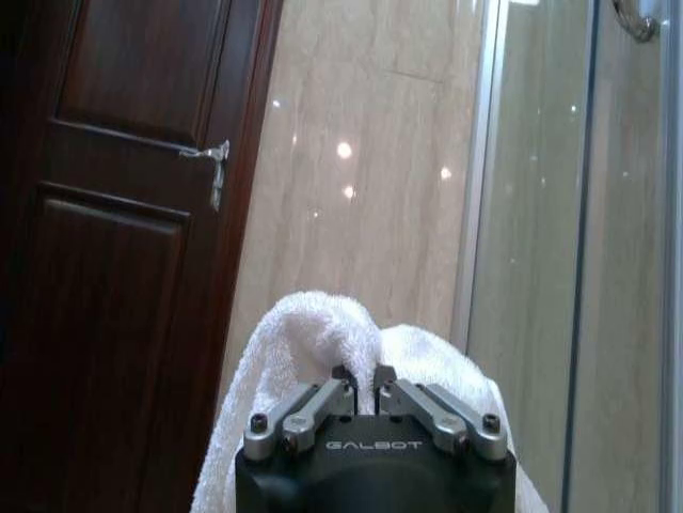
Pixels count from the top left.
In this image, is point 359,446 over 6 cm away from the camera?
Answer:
Yes.
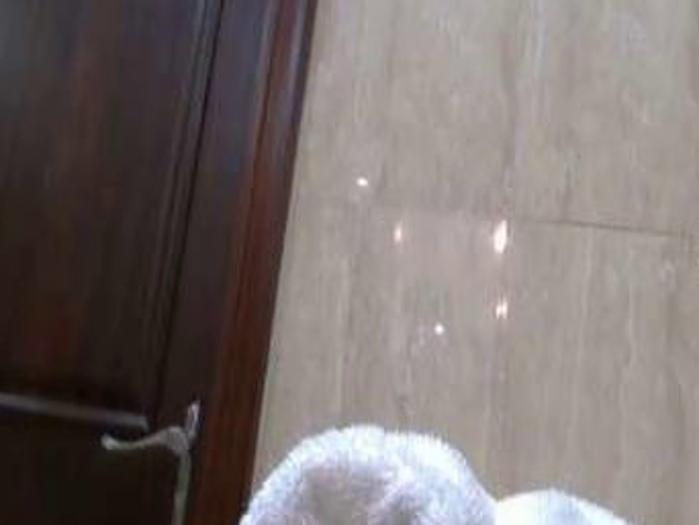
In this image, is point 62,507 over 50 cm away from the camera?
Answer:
Yes.
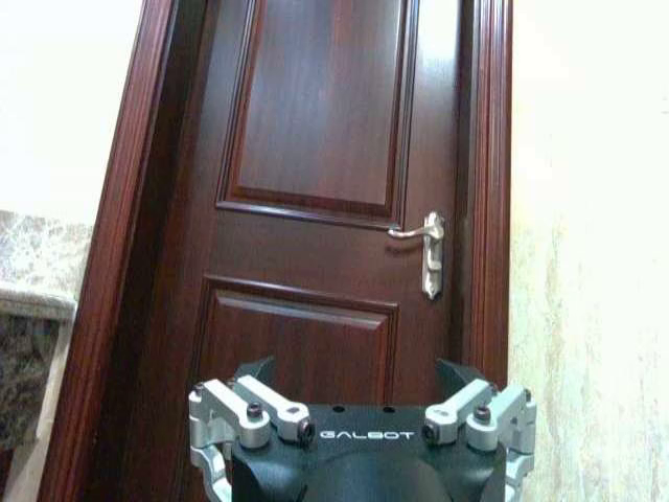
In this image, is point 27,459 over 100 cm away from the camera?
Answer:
No.
